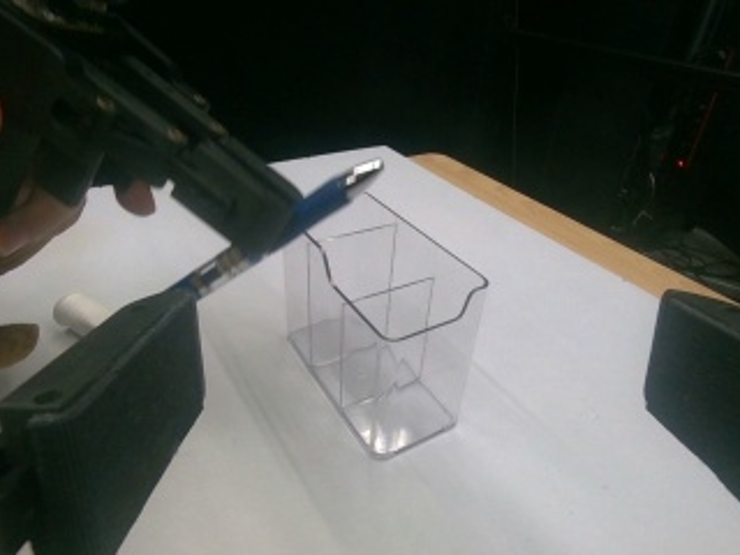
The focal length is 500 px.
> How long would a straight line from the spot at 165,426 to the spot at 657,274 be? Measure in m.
approx 0.537 metres
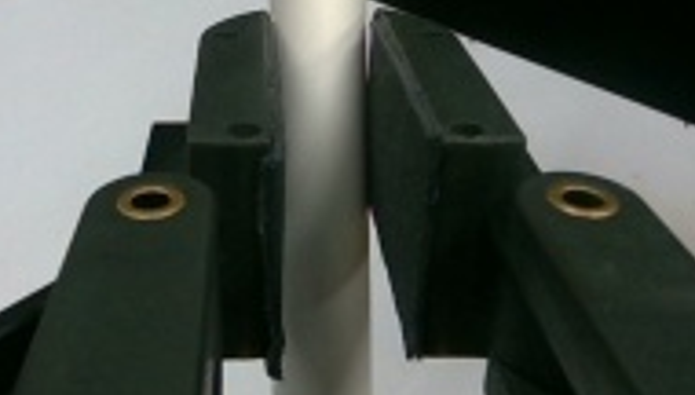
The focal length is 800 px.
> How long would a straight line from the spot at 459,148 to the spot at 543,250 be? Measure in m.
approx 0.013 metres
